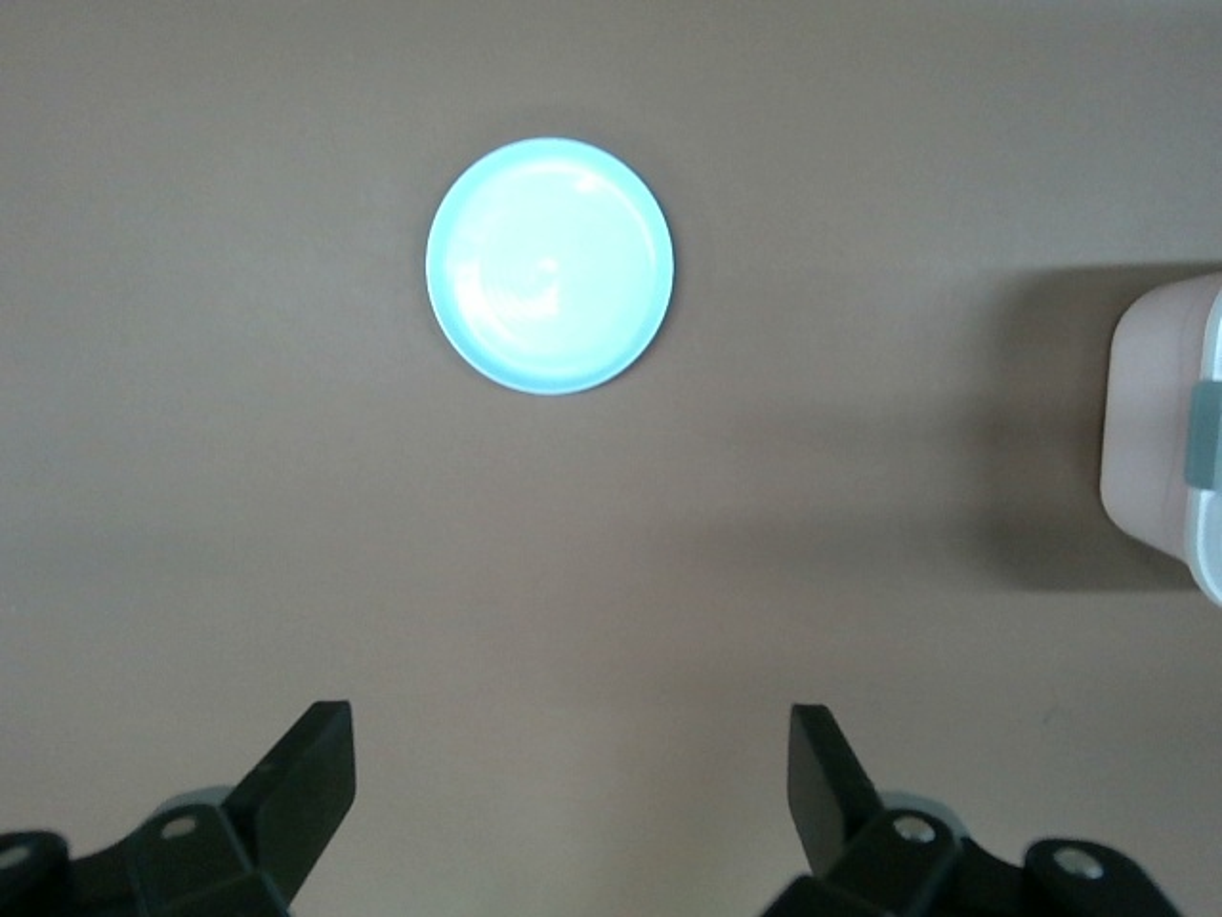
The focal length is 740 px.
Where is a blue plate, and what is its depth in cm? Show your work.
Pixel: (548, 262)
Endpoints: (509, 145), (590, 386)
Size in the image = √((590 - 509)² + (386 - 145)²) = 254 px
Real size ≈ 18.6 cm
Depth = focal length × real size / size in the image = 740 × 18.6 / 254 = 54.2 cm
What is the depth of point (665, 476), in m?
0.593
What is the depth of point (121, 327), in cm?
58.6
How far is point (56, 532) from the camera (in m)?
0.615
